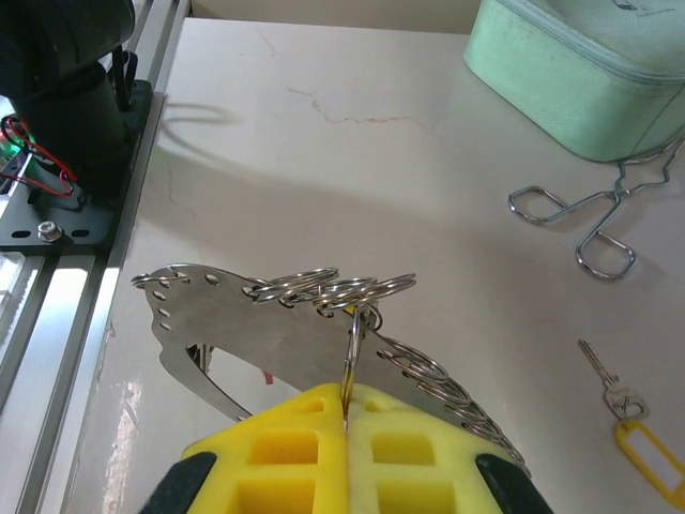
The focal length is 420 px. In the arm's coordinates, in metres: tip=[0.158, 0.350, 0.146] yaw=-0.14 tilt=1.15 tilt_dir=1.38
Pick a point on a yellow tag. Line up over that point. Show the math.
Yellow tag: at (642, 448)
Spot straight below the gripper: (308, 506)
Gap right in the image ≈ 0.182 m
Gap up in the image ≈ 0.033 m
Image right, in the arm's axes = (cos(yaw), sin(yaw)) = (cos(-0.14), sin(-0.14)) = (0.990, -0.140)
Image up, in the arm's axes = (-sin(yaw), cos(yaw)) = (0.140, 0.990)
Move = gap right × image right + gap up × image up = 0.182 × (0.990, -0.140) + 0.033 × (0.140, 0.990) = (0.185, 0.007) m
New position = tip + move = (0.158, 0.350) + (0.185, 0.007) = (0.343, 0.357) m
Length of the move = √(0.185² + 0.007²) = 0.185 m
Lined up already (within 0.02 m)? 0.185 ≥ 0.02, so no
